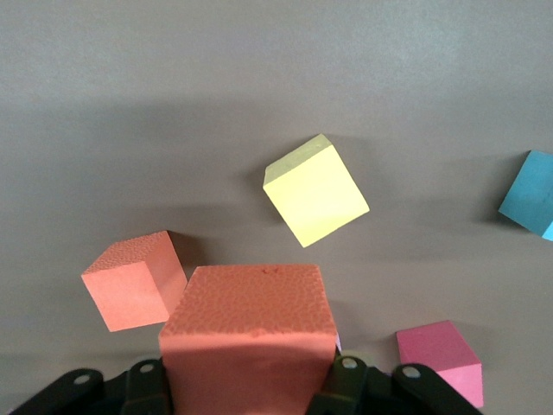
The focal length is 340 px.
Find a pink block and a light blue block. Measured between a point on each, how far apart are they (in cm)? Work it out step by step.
Pink block: pixel (135, 283), depth ≈ 28.0 cm
Light blue block: pixel (527, 205), depth ≈ 28.6 cm
Offset in the image plane ≈ 34.2 cm
Depth offset = 28.6 - 28.0 = 0.6 cm
Distance = √(offset in the image plane² + depth offset²) = √(34.2² + 0.6²) = 34.2 cm
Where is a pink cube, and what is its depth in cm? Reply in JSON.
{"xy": [436, 345], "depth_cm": 33.7}
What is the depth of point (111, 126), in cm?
29.1
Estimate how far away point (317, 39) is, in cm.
26.5
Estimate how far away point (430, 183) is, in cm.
30.7
